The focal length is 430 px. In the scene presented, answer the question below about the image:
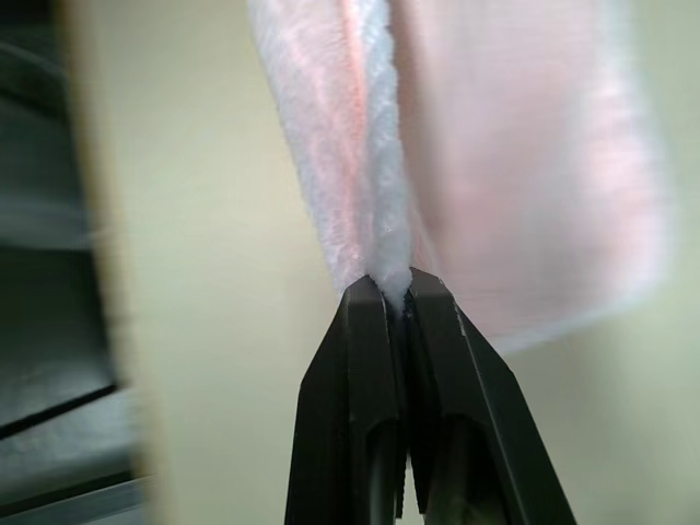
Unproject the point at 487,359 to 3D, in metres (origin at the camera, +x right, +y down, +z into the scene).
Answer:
(0.023, 0.015, 0.068)

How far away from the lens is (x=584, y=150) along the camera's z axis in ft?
0.591

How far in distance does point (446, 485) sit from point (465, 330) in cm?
2.4

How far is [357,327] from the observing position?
0.229 feet

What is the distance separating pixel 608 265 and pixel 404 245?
13.9 cm

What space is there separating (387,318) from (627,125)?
17.6 cm

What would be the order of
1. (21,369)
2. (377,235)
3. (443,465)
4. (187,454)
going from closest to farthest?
(443,465) < (377,235) < (187,454) < (21,369)

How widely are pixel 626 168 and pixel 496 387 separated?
0.553 feet

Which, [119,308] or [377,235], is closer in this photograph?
[377,235]

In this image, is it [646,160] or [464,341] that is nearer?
[464,341]

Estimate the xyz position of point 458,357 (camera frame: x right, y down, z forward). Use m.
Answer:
(0.017, 0.014, 0.065)

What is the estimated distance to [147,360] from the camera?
0.149 meters

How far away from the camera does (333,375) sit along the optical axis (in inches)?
2.64

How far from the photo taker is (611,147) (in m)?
0.184

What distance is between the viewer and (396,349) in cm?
7.4

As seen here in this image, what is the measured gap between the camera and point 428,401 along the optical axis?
0.063 metres

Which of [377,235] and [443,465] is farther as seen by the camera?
[377,235]

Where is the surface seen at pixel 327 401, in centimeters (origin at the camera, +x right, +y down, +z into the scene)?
(-0.2, 2.1, 6.4)

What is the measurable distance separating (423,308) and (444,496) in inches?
1.13

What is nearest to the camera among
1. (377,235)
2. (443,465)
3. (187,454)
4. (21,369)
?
(443,465)

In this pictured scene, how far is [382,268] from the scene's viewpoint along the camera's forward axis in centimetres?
8.2

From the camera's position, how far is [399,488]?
0.066 m
